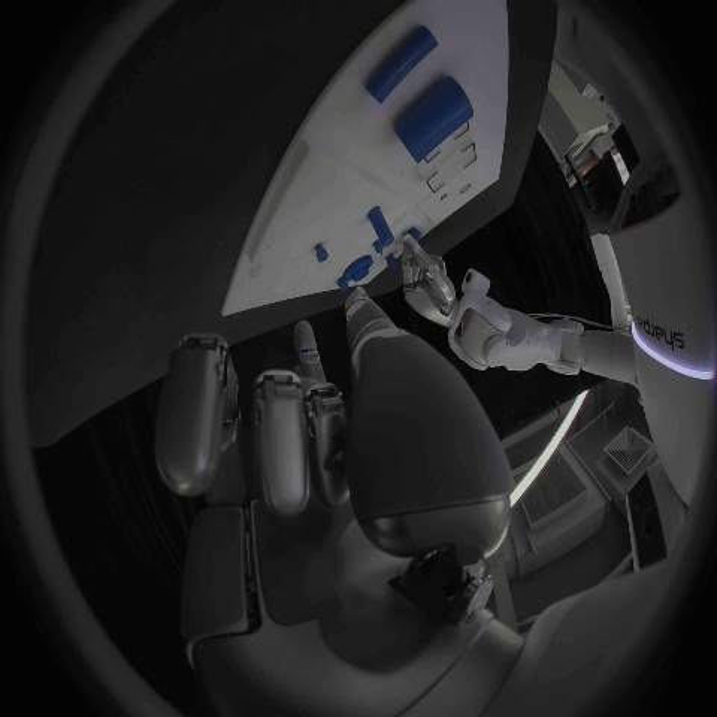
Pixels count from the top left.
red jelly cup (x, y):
No red jelly cup in this image
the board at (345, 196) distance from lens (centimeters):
17
